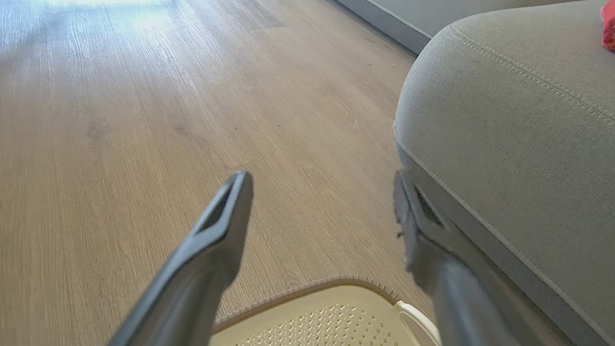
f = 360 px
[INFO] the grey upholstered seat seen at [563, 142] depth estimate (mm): 396
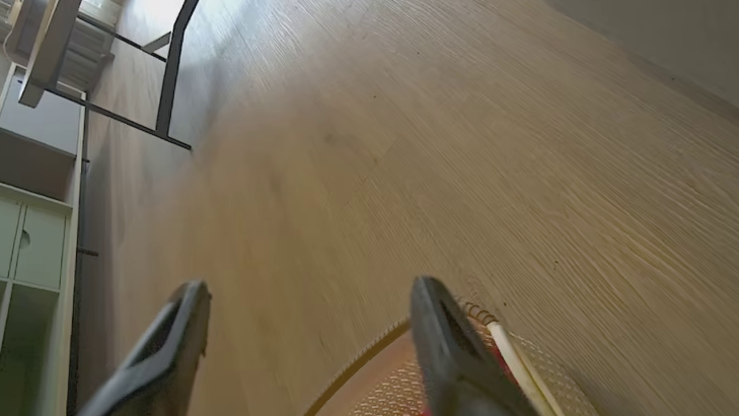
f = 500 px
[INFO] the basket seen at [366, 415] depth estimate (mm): 494
